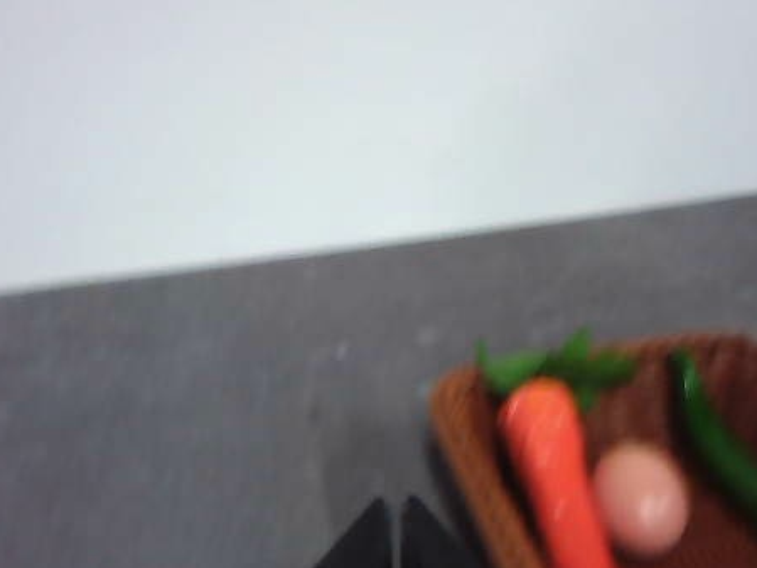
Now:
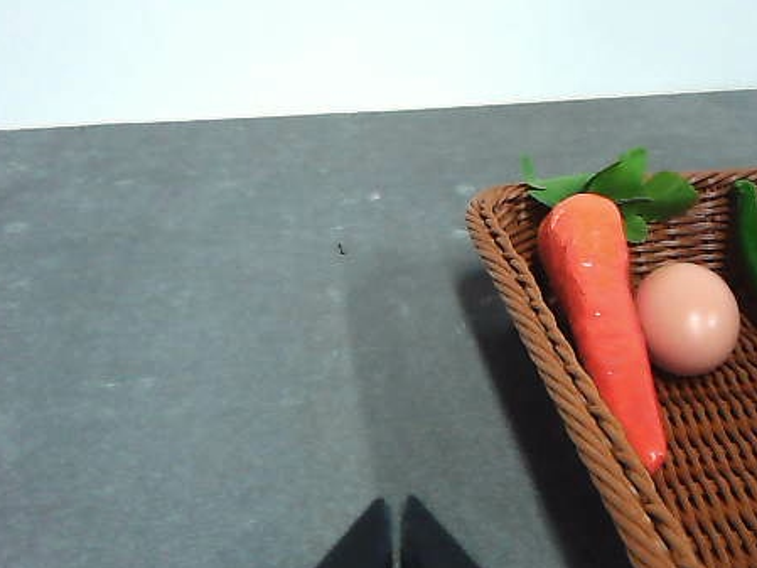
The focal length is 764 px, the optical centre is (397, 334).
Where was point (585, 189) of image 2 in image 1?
[537, 373]
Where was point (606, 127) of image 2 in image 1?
[553, 256]
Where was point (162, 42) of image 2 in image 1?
[129, 206]
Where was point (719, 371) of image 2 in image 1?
[674, 553]
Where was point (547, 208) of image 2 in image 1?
[502, 396]
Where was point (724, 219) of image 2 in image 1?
[666, 389]
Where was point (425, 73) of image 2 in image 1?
[381, 214]
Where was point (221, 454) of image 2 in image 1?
out of view
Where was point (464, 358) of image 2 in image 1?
hidden
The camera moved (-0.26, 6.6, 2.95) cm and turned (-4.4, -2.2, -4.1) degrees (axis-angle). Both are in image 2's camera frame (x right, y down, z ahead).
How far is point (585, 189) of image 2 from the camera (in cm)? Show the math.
Match in image 1: (537, 373)
Lens distortion: small
Corrected for the turn = (537, 373) rotated by (4.4, 2.2, 4.1) degrees = (566, 325)
Shift in y = 325 − 189 = 136 px
Pixels from centre = 325 − 334 = -9 px
Depth = (focal length × move down − pixels from centre × move ahead) / shift = (764 × 6.6 − (-9) × 2.95) / 136 = (5042.4 − (-26.55)) / 136 = 5068.95 / 136 = 37.3 cm
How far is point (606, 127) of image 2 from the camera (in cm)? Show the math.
Match in image 1: (553, 256)
Lens distortion: small
Corrected for the turn = (553, 256) rotated by (4.4, 2.2, 4.1) degrees = (593, 208)
Shift in y = 208 − 127 = 81 px
Pixels from centre = 208 − 334 = -126 px
Depth = (focal length × move down − pixels from centre × move ahead) / shift = (764 × 6.6 − (-126) × 2.95) / 81 = (5042.4 − (-371.7)) / 81 = 5414.1 / 81 = 66.8 cm
